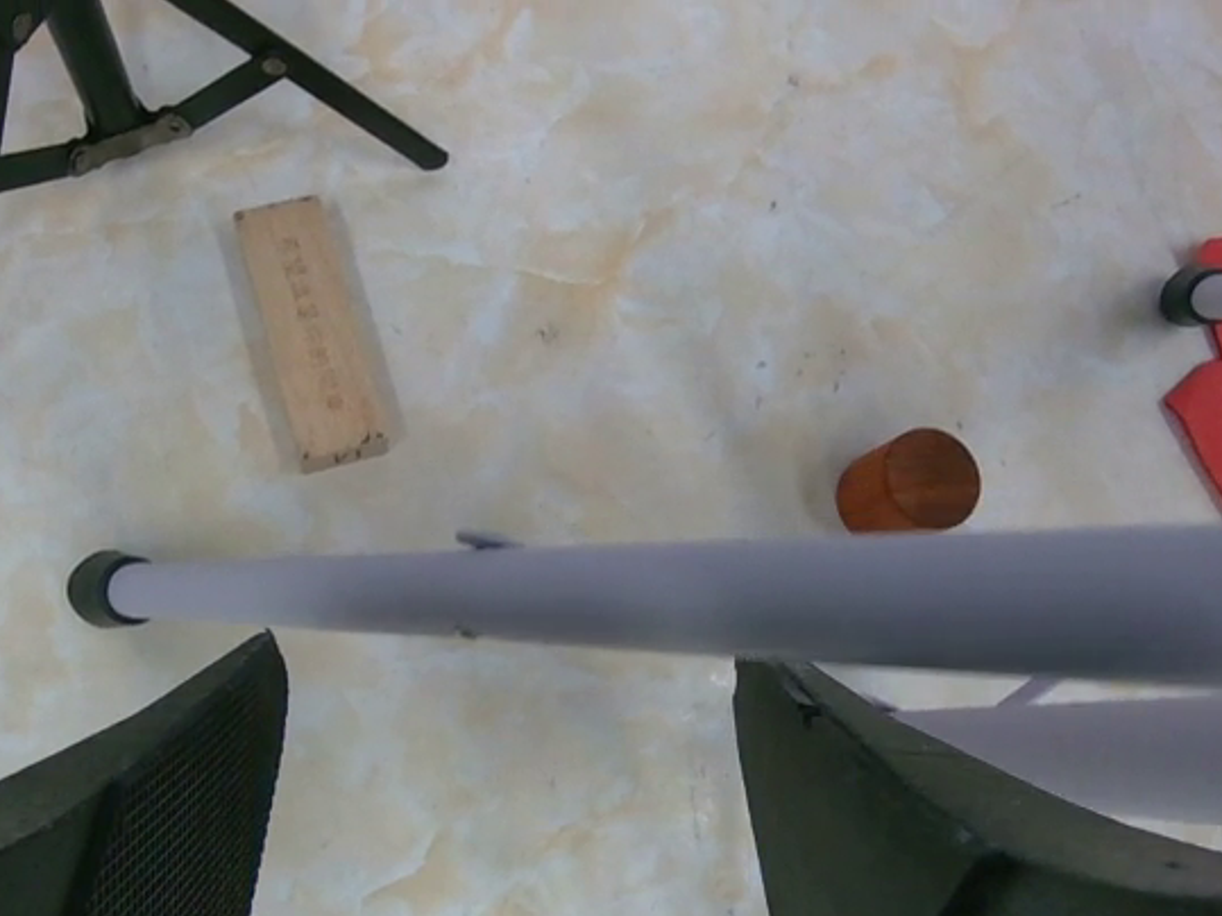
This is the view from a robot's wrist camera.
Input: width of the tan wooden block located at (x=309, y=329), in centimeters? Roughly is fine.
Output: 3 centimeters, roughly.
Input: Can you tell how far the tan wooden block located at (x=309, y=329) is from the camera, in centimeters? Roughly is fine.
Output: I'd say 27 centimeters.
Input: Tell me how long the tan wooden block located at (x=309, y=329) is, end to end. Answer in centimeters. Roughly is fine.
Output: 8 centimeters or so.
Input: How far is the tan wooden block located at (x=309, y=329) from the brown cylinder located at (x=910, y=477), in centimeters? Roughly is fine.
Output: About 17 centimeters, straight-line.
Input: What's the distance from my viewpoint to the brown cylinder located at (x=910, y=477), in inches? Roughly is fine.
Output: Its depth is about 10 inches.
